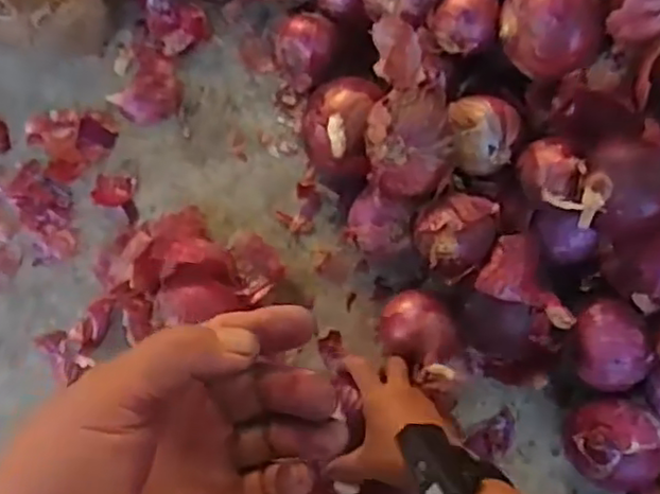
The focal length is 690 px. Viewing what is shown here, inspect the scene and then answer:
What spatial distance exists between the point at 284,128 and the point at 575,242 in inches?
12.97

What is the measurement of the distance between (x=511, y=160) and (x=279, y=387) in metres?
0.479

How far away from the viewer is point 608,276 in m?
0.667

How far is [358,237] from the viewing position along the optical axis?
0.692 m

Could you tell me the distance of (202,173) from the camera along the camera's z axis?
29.86 inches

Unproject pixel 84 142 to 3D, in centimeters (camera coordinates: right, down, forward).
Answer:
(-26.2, -11.1, 73.9)

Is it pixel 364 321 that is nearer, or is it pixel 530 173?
pixel 530 173

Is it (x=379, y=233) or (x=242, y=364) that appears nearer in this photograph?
(x=242, y=364)

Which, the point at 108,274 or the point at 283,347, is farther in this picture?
the point at 108,274

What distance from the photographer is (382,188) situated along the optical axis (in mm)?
667

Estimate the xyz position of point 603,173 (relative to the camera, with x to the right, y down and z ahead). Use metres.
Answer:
(0.236, -0.063, 0.604)

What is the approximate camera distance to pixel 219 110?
77.0 cm

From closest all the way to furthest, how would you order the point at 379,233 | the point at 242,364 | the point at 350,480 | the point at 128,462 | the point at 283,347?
the point at 128,462, the point at 242,364, the point at 283,347, the point at 350,480, the point at 379,233

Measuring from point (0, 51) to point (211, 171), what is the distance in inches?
10.46

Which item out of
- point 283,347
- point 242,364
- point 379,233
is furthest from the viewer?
point 379,233

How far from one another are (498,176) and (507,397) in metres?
0.232

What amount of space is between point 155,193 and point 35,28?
21.1 cm

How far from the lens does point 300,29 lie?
71.6 cm

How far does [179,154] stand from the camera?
758 millimetres

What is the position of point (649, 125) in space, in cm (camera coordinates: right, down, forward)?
(28.4, -10.7, 62.4)

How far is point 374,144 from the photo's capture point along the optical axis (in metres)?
0.651

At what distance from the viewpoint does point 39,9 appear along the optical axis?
72.8 cm

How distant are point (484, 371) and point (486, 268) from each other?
0.452 feet
